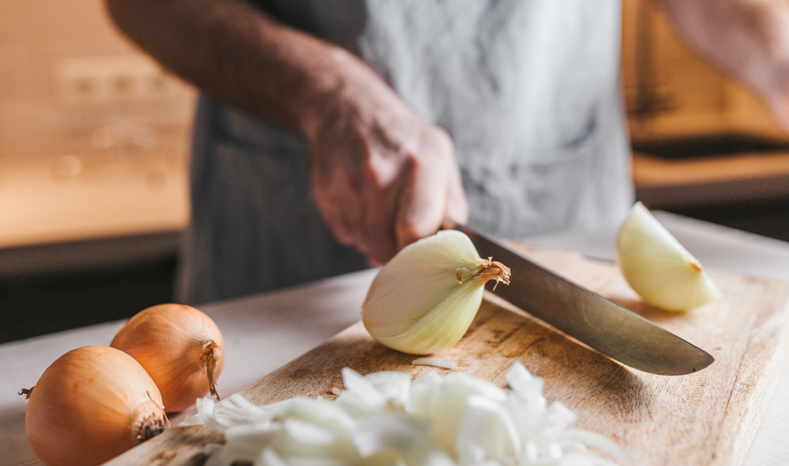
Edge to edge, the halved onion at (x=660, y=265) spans 4 cm.
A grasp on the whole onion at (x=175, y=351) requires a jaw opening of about 6 cm.
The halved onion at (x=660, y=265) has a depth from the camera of 64 cm.
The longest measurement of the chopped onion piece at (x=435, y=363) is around 3 cm.
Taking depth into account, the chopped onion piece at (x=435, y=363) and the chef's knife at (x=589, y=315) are 10 cm apart.
